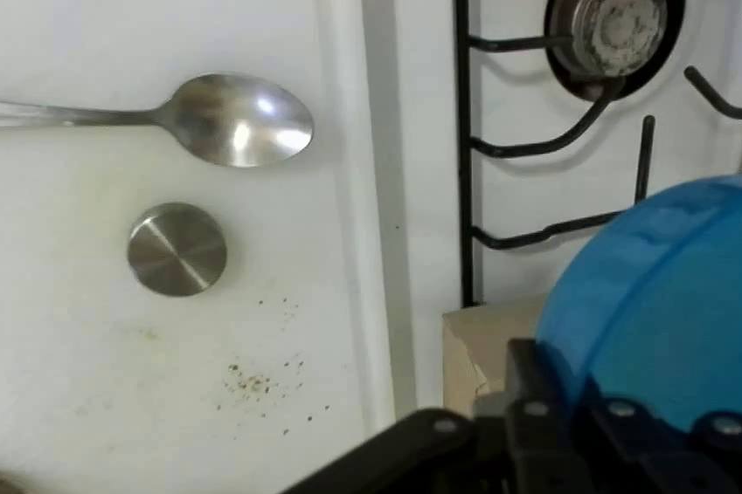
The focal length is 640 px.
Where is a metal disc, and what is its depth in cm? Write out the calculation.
Pixel: (178, 249)
Edges: (126, 250), (226, 250)
Span in the image = 226 − 126 = 100 px
Actual span ≈ 4.4 cm
Distance from the camera = focal length × actual span ÷ span in the image = 640 × 4.4 ÷ 100 = 28.2 cm
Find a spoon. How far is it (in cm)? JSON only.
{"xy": [89, 118], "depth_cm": 27.4}
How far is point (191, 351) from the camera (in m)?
0.344
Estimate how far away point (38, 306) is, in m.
0.307
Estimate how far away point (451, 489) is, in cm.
12.0
